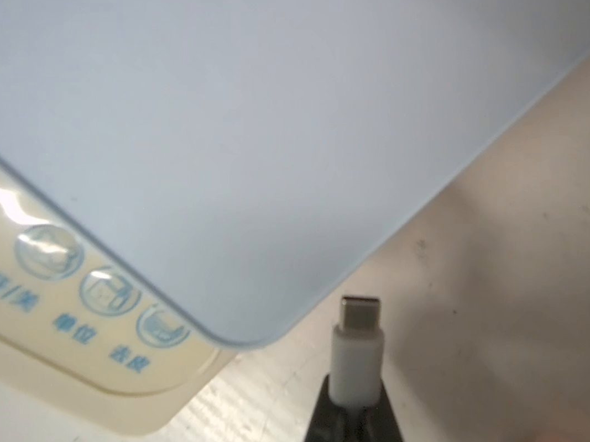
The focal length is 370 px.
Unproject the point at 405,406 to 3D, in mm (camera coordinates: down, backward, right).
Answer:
(54, -119, 35)

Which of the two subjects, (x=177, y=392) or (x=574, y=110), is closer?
(x=574, y=110)

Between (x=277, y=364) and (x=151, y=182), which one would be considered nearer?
(x=151, y=182)

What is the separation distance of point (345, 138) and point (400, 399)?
0.09 metres

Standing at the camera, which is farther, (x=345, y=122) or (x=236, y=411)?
(x=236, y=411)

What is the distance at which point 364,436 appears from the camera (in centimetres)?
7.7

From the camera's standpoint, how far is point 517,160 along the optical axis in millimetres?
110

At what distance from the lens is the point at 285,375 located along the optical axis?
0.13 meters

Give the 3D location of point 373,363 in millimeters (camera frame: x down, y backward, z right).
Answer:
(27, -79, 17)

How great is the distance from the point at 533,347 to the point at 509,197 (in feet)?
0.14

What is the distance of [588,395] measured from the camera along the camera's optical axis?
0.10 metres

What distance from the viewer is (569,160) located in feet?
0.35

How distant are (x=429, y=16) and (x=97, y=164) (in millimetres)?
68

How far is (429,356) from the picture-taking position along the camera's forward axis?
0.12 meters

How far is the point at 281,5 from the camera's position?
0.208 ft

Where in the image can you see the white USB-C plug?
[359,347]

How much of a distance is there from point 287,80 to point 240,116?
1.1 centimetres

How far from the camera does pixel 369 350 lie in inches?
3.07
